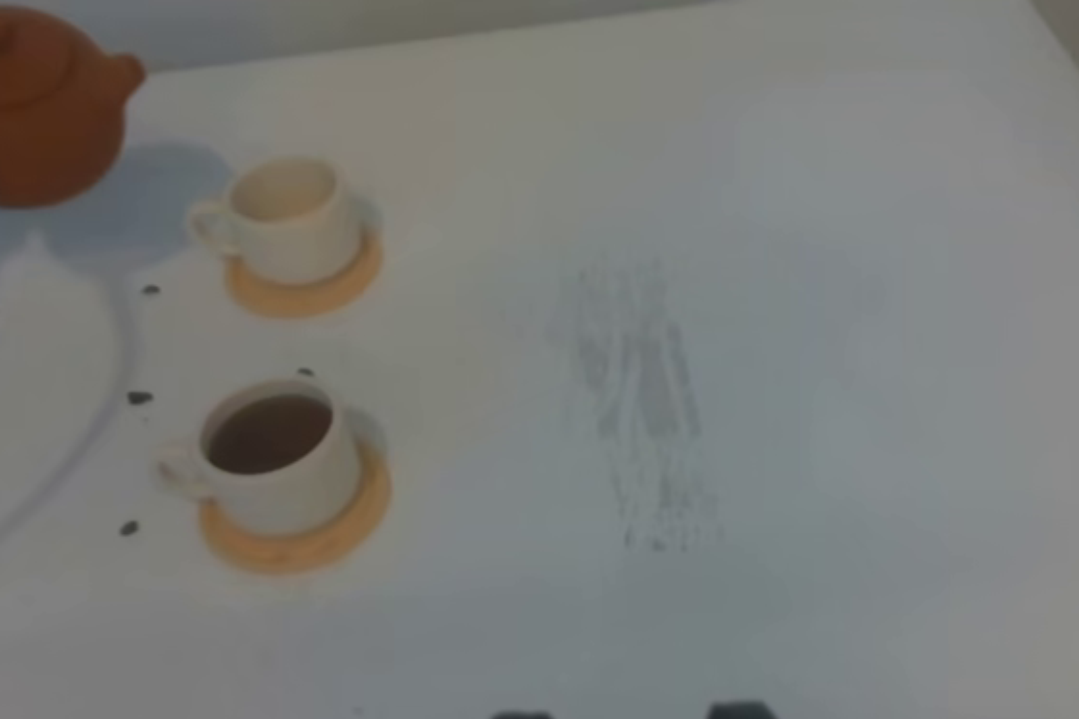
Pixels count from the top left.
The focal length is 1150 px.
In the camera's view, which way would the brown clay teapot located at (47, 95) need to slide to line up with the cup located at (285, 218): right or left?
Right.
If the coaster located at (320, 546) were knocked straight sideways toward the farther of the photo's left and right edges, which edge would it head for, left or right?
Right.
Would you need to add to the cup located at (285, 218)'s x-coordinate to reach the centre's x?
Yes.
